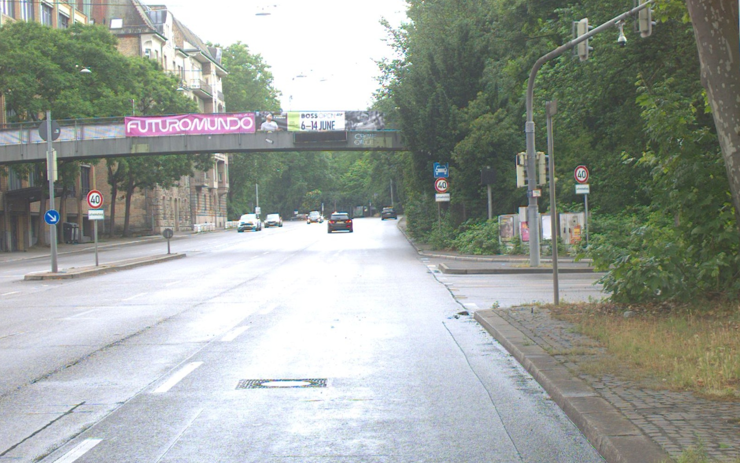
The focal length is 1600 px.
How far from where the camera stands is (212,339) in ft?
66.2

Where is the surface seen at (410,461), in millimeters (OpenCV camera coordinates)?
(257, 1439, 10098)

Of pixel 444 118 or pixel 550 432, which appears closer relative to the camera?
pixel 550 432

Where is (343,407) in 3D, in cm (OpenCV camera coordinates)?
(-21, 141, 1296)

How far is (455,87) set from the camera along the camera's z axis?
6202cm

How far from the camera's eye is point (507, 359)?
16.8m

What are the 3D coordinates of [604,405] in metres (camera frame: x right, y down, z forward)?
(1.74, 1.27, 11.82)

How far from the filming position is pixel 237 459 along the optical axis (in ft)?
33.5

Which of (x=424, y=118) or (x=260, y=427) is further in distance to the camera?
(x=424, y=118)

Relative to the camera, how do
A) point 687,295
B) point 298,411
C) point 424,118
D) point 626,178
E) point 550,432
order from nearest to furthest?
point 550,432
point 298,411
point 687,295
point 626,178
point 424,118

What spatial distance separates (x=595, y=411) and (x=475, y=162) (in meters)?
50.1

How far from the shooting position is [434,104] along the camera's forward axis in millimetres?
65620

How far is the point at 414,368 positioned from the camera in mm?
16015

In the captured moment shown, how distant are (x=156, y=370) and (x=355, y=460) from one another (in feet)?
21.7

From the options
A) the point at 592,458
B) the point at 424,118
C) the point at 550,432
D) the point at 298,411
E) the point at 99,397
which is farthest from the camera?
the point at 424,118

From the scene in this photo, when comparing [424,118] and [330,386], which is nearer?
[330,386]

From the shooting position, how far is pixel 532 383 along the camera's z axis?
14266mm

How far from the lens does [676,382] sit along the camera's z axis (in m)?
12.8

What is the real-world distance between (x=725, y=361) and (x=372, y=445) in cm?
458

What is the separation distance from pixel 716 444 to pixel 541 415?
2478mm

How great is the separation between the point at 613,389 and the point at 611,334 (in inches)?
195

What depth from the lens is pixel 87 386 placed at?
14.8m

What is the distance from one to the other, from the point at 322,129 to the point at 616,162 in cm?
2085
